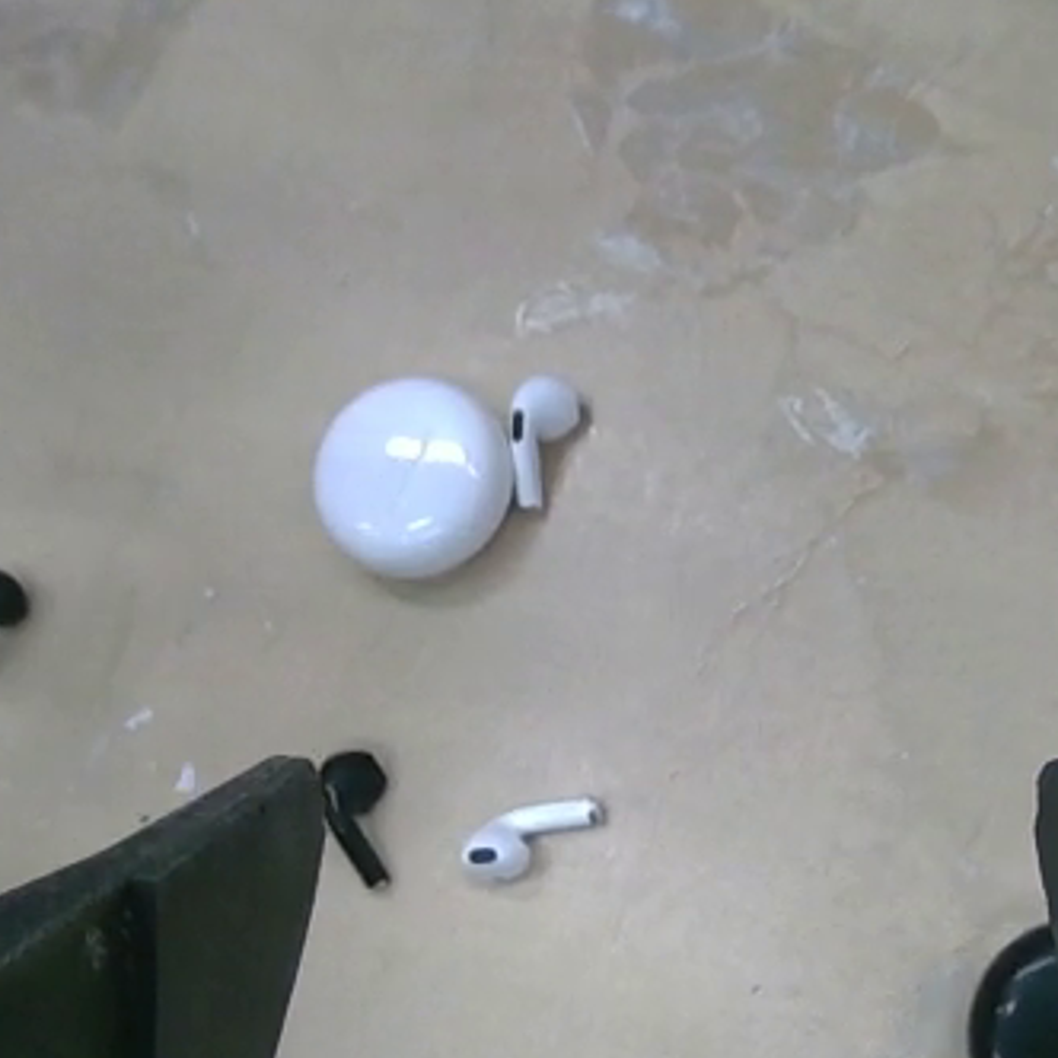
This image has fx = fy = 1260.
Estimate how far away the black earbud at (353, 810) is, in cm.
29.6
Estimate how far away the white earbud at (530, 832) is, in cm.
28.5
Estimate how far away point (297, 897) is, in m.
0.141
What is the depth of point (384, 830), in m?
0.299
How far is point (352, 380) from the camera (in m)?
0.328
